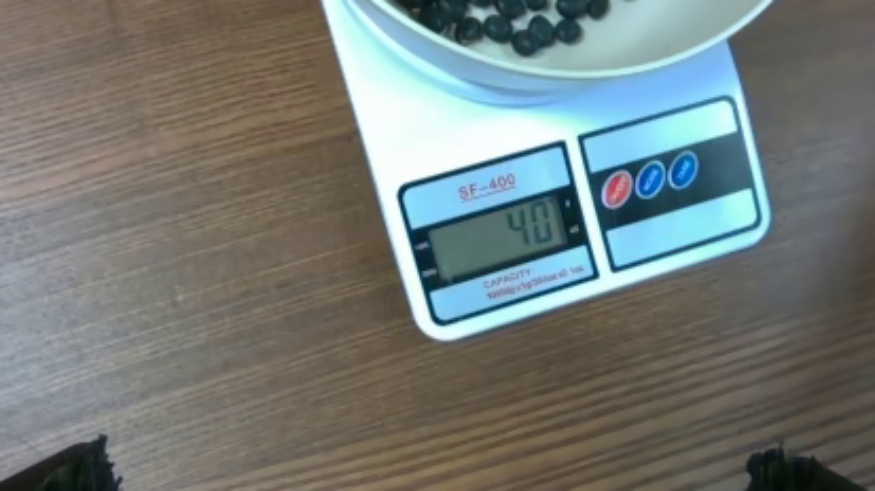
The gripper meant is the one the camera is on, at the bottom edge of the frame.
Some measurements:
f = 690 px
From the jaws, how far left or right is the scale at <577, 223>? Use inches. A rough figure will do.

2in to the right

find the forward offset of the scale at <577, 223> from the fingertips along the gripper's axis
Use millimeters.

approximately 173mm

